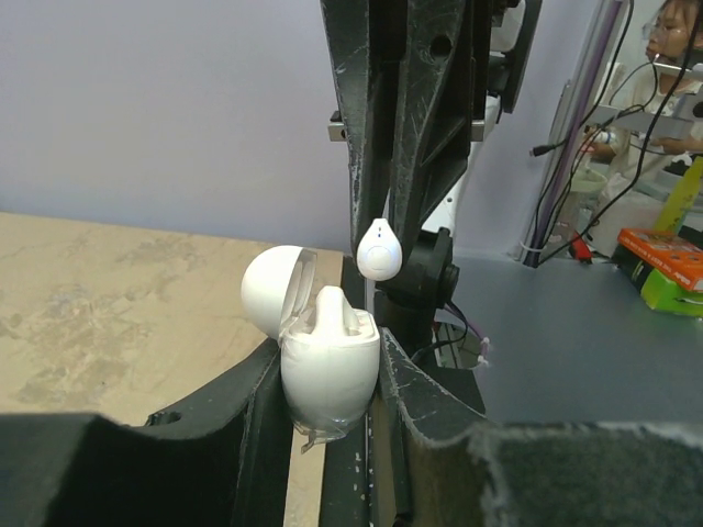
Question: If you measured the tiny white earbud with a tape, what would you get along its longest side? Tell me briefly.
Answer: I make the tiny white earbud about 2.2 centimeters.

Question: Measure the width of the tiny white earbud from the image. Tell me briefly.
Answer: About 1.5 centimeters.

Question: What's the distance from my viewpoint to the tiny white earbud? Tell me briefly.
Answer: Around 14.7 centimeters.

